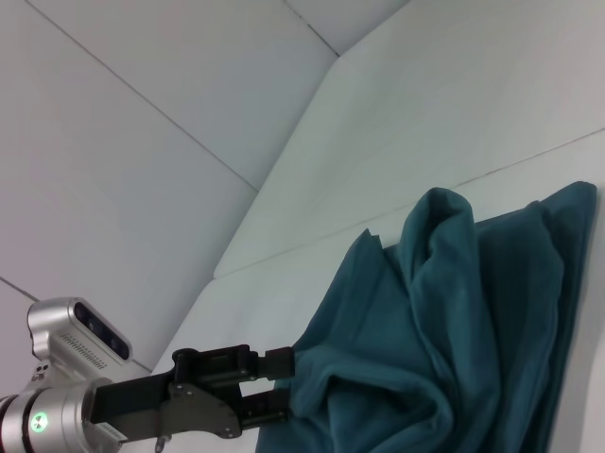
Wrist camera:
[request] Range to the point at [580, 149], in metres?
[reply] Approximately 0.435 meters
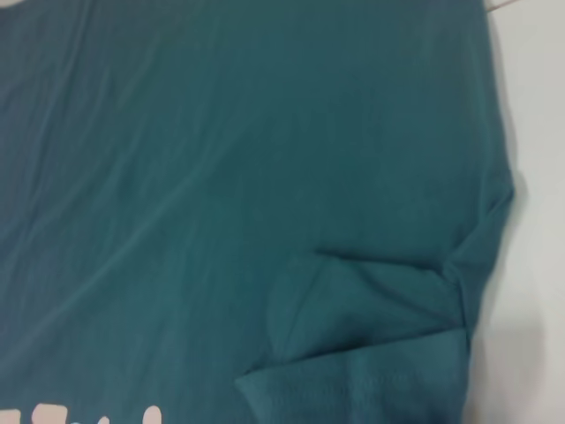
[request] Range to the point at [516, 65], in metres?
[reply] Approximately 0.251 meters
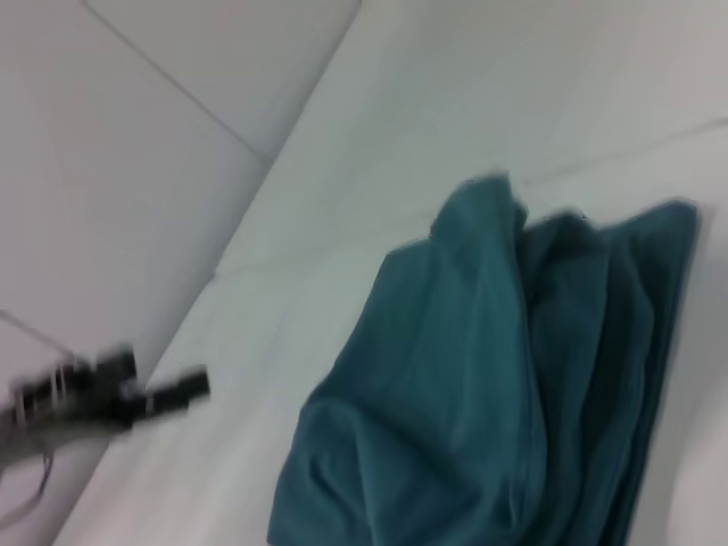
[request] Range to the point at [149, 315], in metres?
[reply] Approximately 0.959 meters
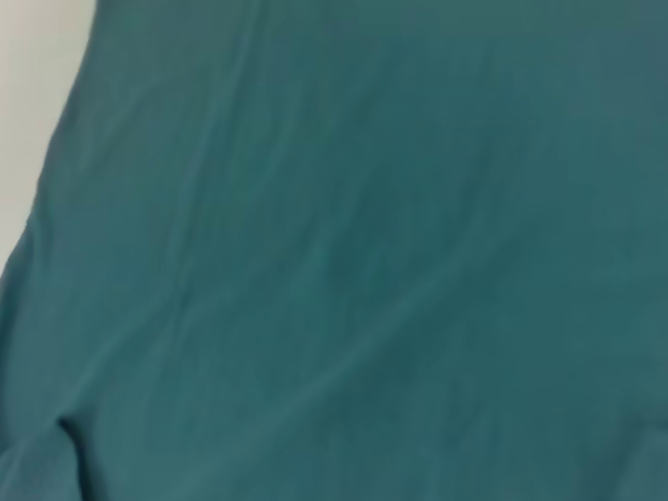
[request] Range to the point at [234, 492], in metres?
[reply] Approximately 0.345 meters
